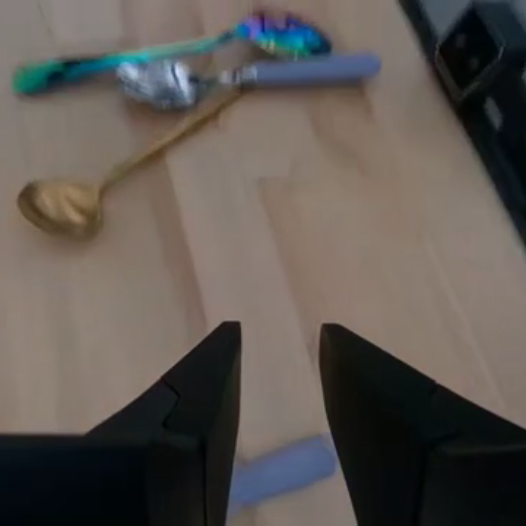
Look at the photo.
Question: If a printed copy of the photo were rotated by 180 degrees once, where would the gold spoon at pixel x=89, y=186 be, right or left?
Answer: right

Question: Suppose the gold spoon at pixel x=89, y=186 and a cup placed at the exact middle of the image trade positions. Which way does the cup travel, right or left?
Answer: left

